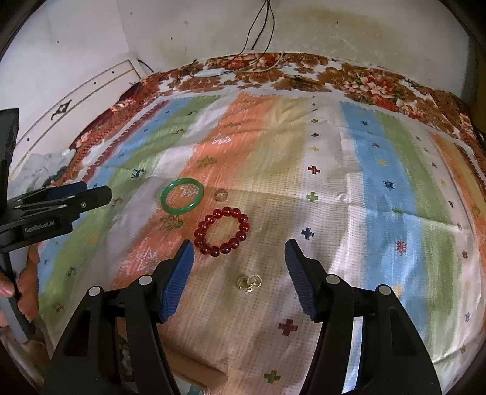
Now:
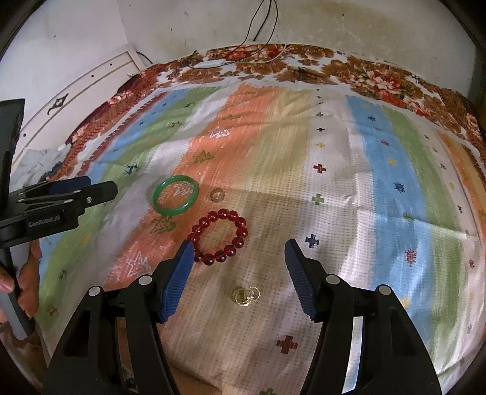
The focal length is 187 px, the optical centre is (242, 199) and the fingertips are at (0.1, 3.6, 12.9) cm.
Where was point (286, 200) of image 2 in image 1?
[284, 199]
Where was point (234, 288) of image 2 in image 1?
[238, 276]
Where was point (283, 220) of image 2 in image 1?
[281, 215]
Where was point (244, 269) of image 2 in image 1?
[247, 259]
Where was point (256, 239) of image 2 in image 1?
[257, 233]
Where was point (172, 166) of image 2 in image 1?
[177, 170]
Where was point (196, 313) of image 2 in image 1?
[204, 301]
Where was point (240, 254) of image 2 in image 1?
[242, 246]
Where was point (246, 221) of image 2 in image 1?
[248, 217]
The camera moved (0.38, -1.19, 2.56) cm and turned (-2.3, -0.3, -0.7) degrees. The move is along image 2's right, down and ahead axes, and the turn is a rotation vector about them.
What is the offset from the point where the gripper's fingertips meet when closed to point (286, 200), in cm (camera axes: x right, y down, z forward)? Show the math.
In image 1: (284, 199)
Lens distortion: small
Corrected for the turn = (284, 199) rotated by (2.3, 0.3, 0.7) degrees = (285, 192)
Shift in y = 192 - 200 = -8 px, too small to triangulate
Estimated depth ≈ 23.0 cm
Right of the camera ≈ 5.6 cm
Down from the camera ≈ 0.2 cm
From the fingertips = (right, down, depth) - fingertips = (5.6, 0.2, 23.0) - (0.1, 3.6, 12.9) = (5.5, -3.4, 10.1) cm
If I closed now, would that point be between the fingertips? no
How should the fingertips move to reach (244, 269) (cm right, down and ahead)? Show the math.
In image 1: (247, 259)
Lens distortion: small
Corrected for the turn = (247, 259) rotated by (2.3, 0.3, 0.7) degrees = (247, 251)
Shift in y = 251 - 269 = -18 px
Pixels from centre = 251 - 199 = 52 px
Depth = (focal length × move down - pixels from centre × move ahead) / shift = (187 × (-1.19) - 52 × 2.56) / (-18) = (-222.53 - 133.12) / (-18) = -355.65 / (-18) = 19.8 cm
Right of the camera ≈ 0.3 cm
Down from the camera ≈ 7.8 cm
From the fingertips = (right, down, depth) - fingertips = (0.3, 7.8, 19.8) - (0.1, 3.6, 12.9) = (0.2, 4.2, 6.9) cm
If I closed now, would that point be between the fingertips? no
